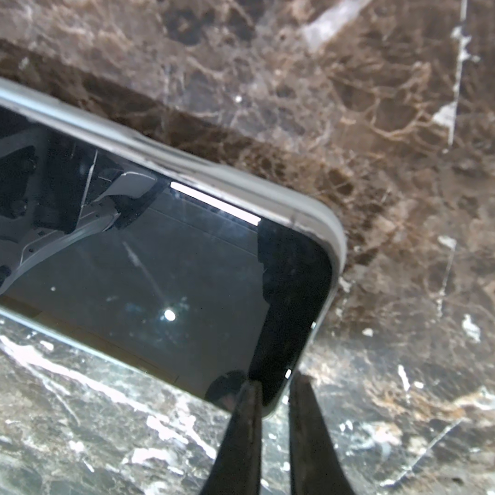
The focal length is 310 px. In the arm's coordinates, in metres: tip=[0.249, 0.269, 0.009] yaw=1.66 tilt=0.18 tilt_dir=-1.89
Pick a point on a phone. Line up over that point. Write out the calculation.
Phone: at (167, 261)
Going straight down, the gripper lands at: (273, 386)
Offset right in the picture ≈ -0.032 m
Offset up in the picture ≈ 0.037 m
Picture right, in the arm's axes = (cos(yaw), sin(yaw)) = (cos(1.66), sin(1.66)) = (-0.089, 0.996)
Picture up, in the arm's axes = (-sin(yaw), cos(yaw)) = (-0.996, -0.089)
Move = offset right * picture right + offset up * picture up = -0.032 * (-0.089, 0.996) + 0.037 * (-0.996, -0.089) = (-0.034, -0.035) m
Target = tip + move = (0.249, 0.269) + (-0.034, -0.035) = (0.215, 0.234) m
Distance to move = sqrt((-0.034)^2 + (-0.035)^2) = 0.049 m
Lined up to begin with (within 0.02 m)? 0.049 >= 0.02, so no
